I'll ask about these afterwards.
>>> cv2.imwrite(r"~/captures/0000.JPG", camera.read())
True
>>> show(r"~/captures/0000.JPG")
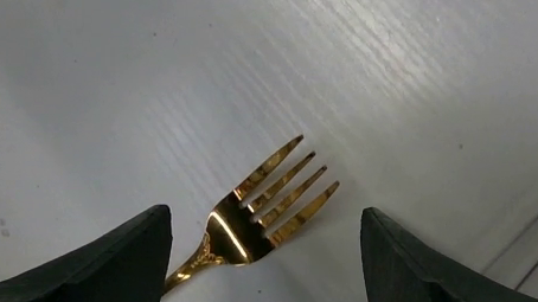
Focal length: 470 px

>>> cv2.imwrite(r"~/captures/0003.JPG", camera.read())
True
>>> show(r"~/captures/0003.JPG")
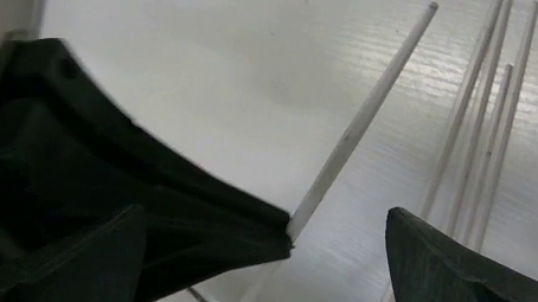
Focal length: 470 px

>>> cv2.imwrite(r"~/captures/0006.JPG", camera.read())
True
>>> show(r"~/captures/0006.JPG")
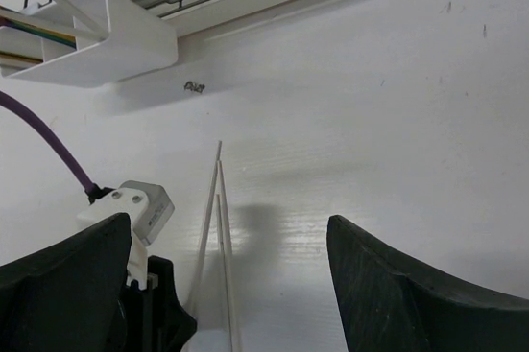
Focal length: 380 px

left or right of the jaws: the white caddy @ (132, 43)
Left
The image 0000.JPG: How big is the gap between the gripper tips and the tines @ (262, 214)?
0.023 m
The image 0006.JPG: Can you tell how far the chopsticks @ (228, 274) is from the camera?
0.368 m
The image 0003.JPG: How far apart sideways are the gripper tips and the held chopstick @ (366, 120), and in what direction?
0.061 m to the right
